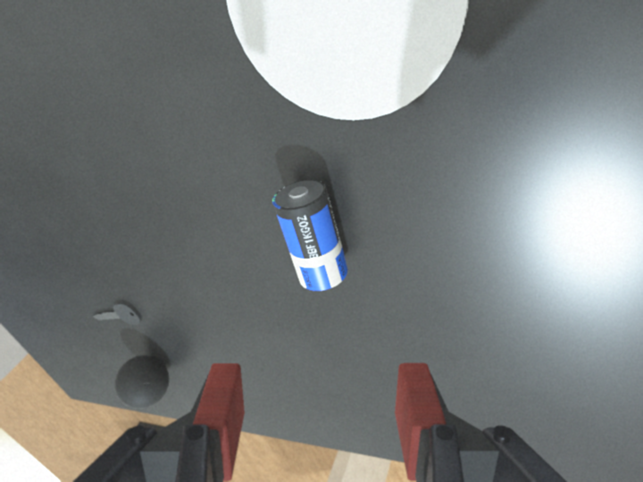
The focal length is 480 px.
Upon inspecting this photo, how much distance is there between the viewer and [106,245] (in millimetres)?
335

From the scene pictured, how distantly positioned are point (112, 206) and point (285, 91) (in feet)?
0.521

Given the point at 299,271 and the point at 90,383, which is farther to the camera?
the point at 90,383

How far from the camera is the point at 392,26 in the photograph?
174 millimetres

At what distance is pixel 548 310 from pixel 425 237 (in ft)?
0.226

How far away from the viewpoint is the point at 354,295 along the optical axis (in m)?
0.276

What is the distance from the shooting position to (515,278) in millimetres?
228

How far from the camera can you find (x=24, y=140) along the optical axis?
0.295m

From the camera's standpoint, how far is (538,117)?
0.588 ft

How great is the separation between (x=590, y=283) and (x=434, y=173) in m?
0.086

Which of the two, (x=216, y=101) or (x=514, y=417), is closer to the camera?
(x=216, y=101)

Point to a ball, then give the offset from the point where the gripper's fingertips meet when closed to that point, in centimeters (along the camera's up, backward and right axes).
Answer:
[141, 381], offset (-6.3, -22.6, -14.2)

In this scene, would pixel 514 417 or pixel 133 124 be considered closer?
pixel 133 124

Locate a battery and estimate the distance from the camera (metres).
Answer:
[311, 234], 0.224 metres

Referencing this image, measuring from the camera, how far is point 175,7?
20.4cm

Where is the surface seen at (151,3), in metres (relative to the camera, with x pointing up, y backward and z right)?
(0.102, -0.207, -0.073)

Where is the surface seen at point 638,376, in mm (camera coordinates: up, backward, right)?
(-67, -239, 156)

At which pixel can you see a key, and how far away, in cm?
[121,312], 38.0 cm

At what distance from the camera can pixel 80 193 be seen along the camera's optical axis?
0.308 m

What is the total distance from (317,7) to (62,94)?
15.9cm
